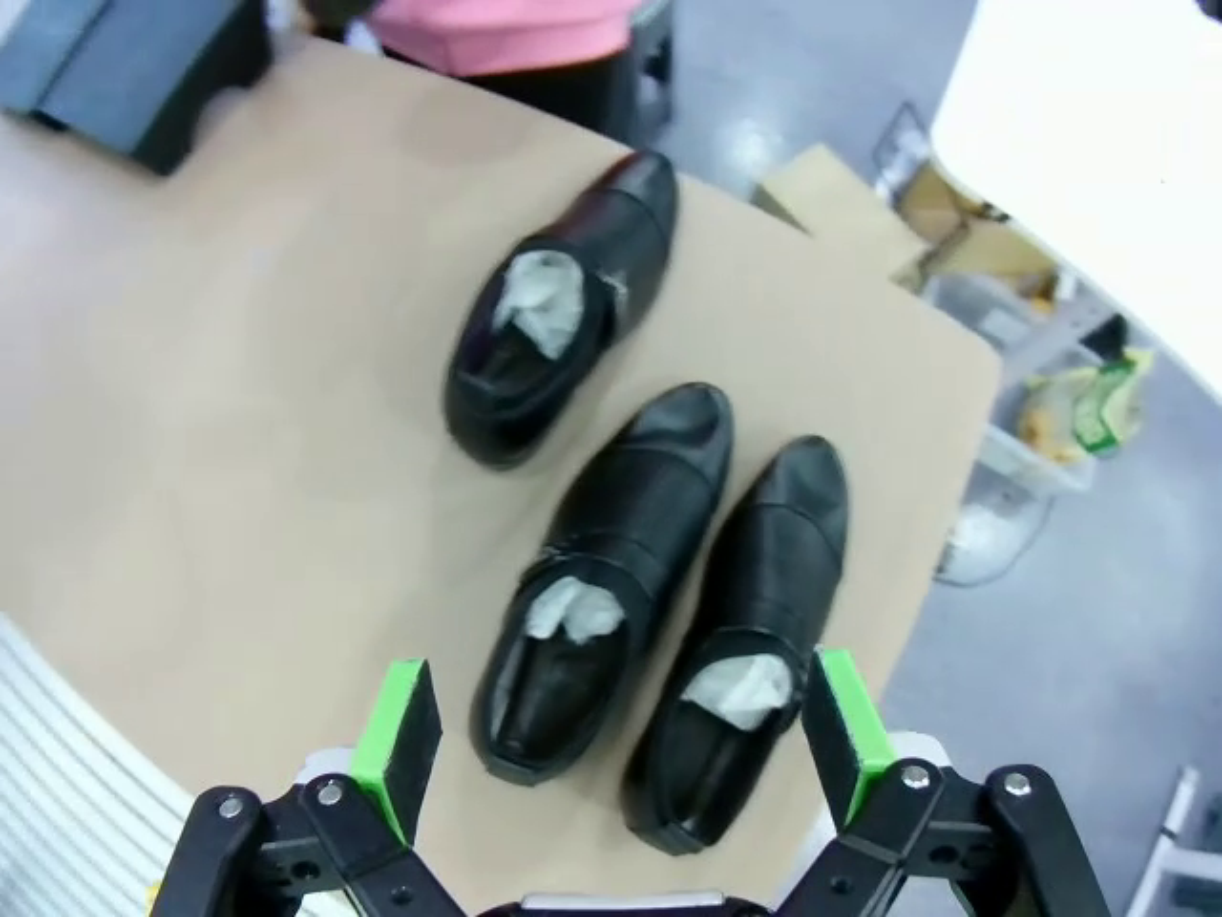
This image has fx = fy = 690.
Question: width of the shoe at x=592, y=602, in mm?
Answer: Around 76 mm across.

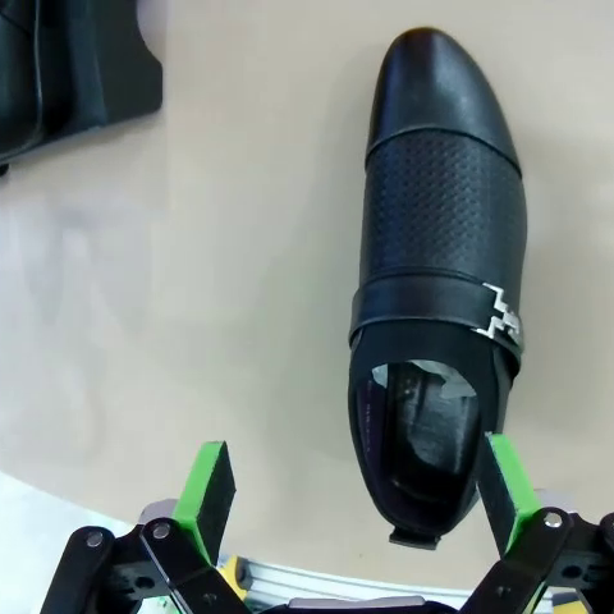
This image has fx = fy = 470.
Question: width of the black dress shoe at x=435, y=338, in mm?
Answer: Around 77 mm across.

